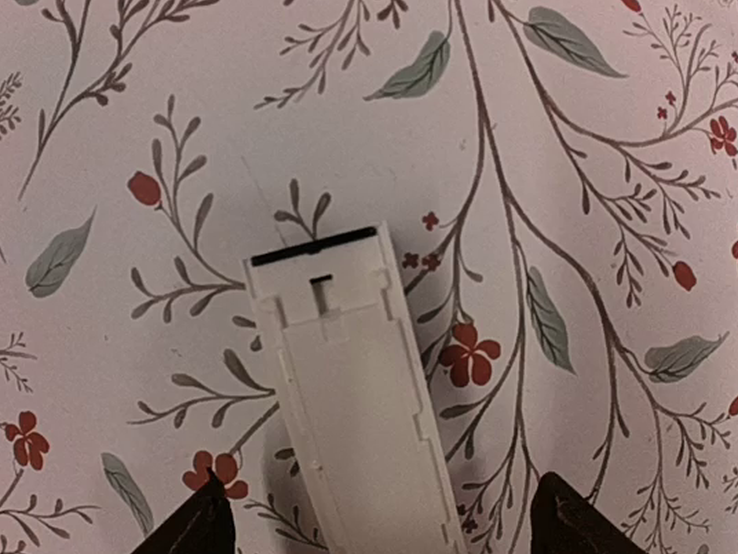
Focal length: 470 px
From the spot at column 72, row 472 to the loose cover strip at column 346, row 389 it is 9.3 cm.
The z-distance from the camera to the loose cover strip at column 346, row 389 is 8.8 cm.
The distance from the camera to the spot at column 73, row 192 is 10.9 cm.
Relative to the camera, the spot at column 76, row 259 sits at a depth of 10.9 cm.
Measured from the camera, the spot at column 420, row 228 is 11.0 cm away.
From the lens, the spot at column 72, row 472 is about 11.1 cm away.
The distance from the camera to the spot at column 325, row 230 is 11.0 cm.
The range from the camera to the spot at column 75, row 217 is 10.9 cm.
